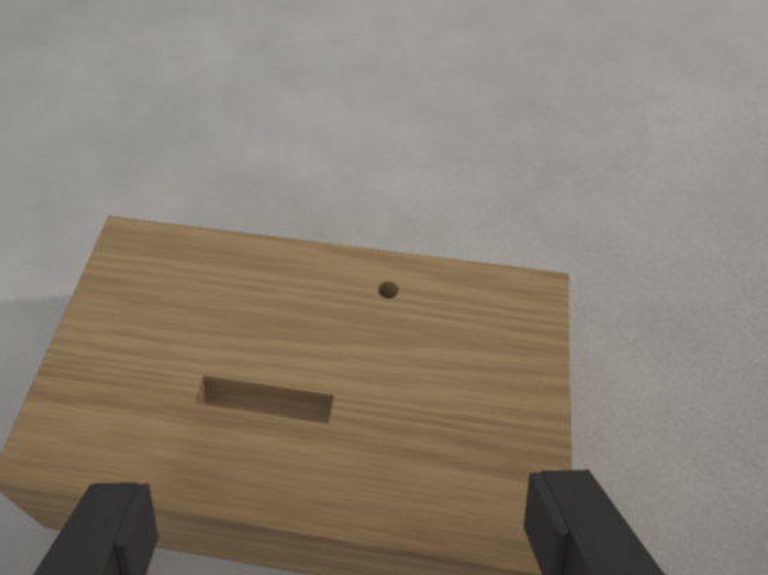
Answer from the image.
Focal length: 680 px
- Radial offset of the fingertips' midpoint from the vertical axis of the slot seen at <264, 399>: 3.5 cm
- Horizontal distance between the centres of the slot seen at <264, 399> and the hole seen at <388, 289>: 4.4 cm
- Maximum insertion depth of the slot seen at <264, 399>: 0.7 cm
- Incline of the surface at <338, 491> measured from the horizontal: 0°
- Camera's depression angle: 54°
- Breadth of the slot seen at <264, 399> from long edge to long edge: 0.8 cm
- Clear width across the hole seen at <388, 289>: 0.6 cm
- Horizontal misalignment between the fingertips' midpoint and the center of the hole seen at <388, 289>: 6.4 cm
